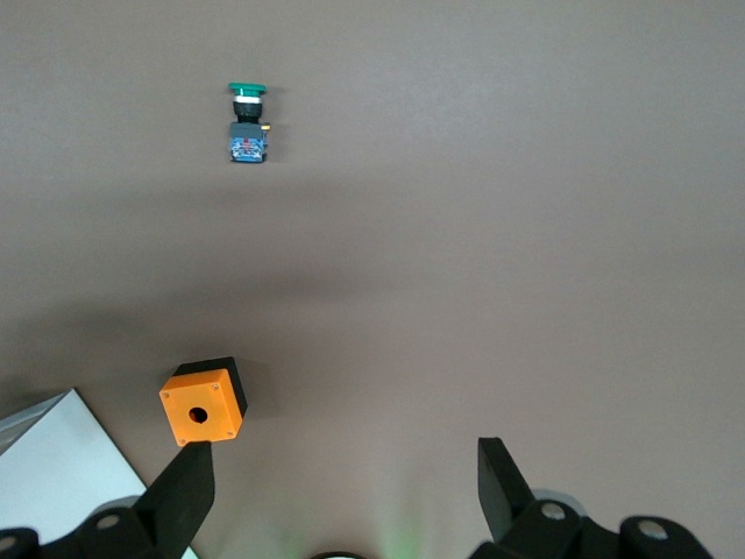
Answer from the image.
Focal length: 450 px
Tell me whether the jaws would still fall short of the orange box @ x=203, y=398 once pushed 26cm along their axis.
A) Yes
B) No
A)
Where's the orange box relative to the claw, left or right?
A) right
B) left
B)
